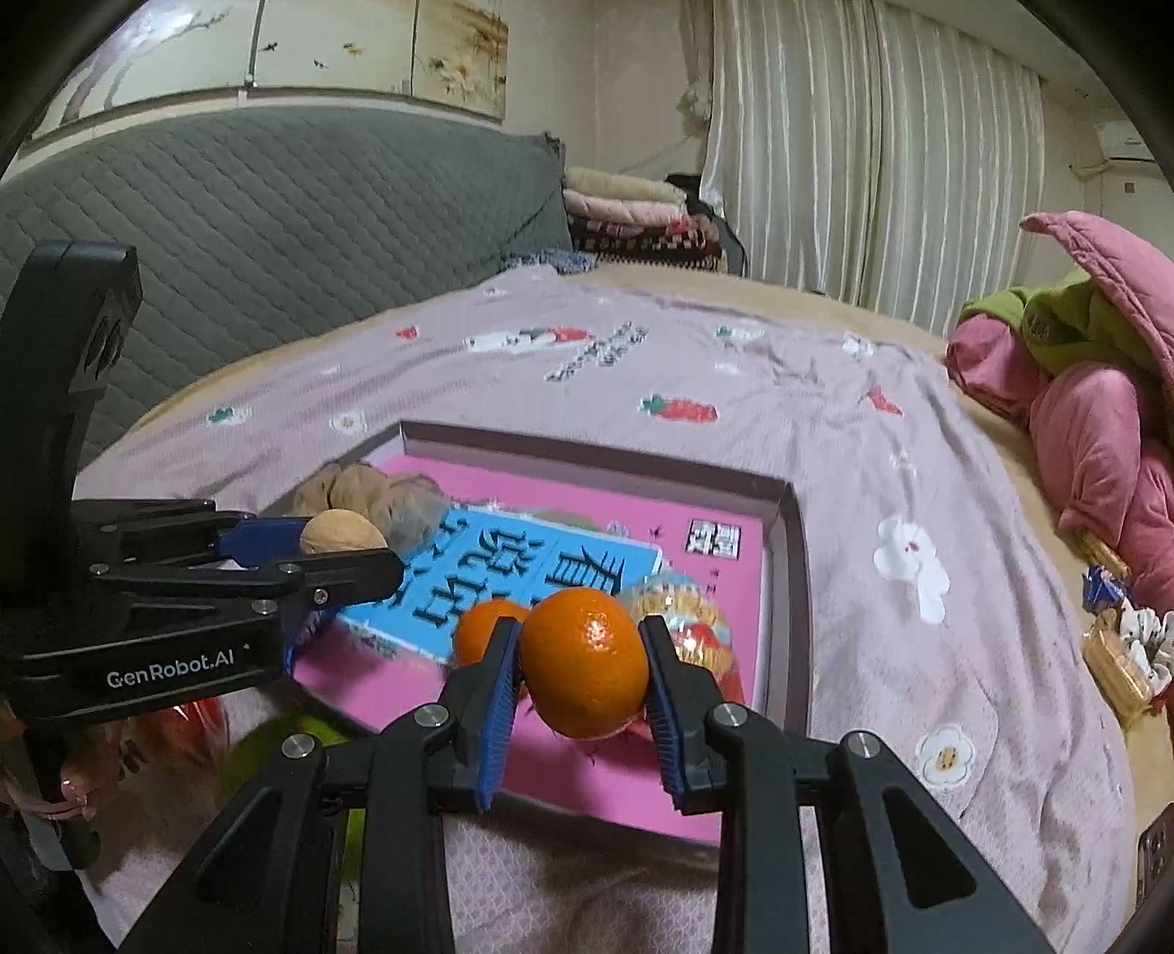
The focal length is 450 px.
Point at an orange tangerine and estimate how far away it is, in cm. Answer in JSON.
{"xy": [585, 663], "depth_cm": 9.1}
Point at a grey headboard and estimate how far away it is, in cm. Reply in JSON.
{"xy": [257, 243], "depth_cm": 55.6}
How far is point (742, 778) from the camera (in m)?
0.06
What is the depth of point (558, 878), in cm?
11.4
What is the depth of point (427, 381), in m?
0.46
